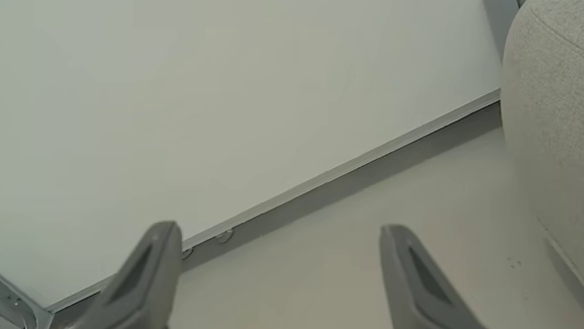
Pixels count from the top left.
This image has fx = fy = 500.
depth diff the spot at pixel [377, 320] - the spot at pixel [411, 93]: -10.4 centimetres
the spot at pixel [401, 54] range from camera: 71.9 centimetres
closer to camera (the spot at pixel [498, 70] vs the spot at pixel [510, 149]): the spot at pixel [510, 149]
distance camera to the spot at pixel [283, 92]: 73.3 centimetres
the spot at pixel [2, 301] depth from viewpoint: 87.3 centimetres
